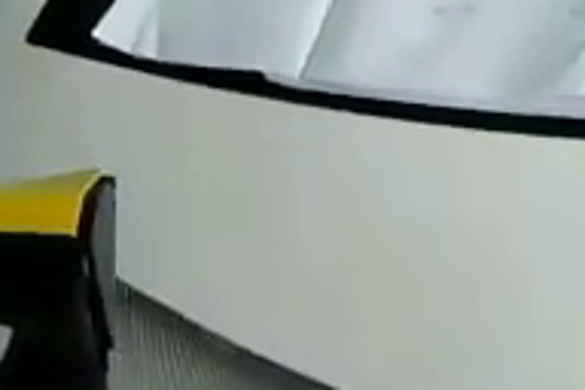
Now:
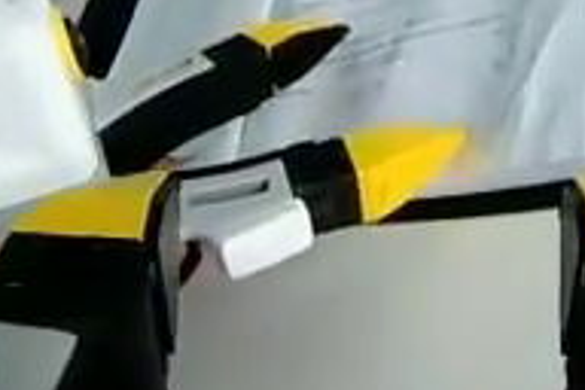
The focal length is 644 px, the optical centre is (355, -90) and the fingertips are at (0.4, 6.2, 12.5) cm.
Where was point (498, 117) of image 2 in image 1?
[570, 56]
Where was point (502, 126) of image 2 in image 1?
[573, 64]
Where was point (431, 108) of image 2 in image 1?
[512, 36]
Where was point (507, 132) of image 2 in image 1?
[577, 70]
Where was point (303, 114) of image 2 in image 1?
[385, 12]
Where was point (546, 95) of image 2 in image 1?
out of view
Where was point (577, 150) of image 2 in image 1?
out of view
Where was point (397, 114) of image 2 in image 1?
[482, 35]
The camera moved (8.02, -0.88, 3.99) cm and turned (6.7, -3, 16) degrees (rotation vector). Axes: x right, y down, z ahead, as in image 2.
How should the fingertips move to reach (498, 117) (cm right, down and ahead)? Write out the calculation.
Same point in image 1: (570, 56)
Lens distortion: too large to triangulate
Estimated depth ≈ 21.9 cm
Right of the camera ≈ 5.1 cm
Down from the camera ≈ 7.4 cm
From the fingertips = (right, down, depth) − fingertips = (5.1, 7.4, 21.9) − (0.4, 6.2, 12.5) = (4.7, 1.2, 9.4) cm
Would the fingertips close on that exact spot? no
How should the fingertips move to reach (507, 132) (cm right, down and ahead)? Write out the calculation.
Same point in image 1: (577, 70)
Lens distortion: too large to triangulate
Estimated depth ≈ 21.2 cm
Right of the camera ≈ 5.3 cm
Down from the camera ≈ 7.8 cm
From the fingertips = (right, down, depth) − fingertips = (5.3, 7.8, 21.2) − (0.4, 6.2, 12.5) = (4.9, 1.6, 8.7) cm
Would the fingertips close on that exact spot? no
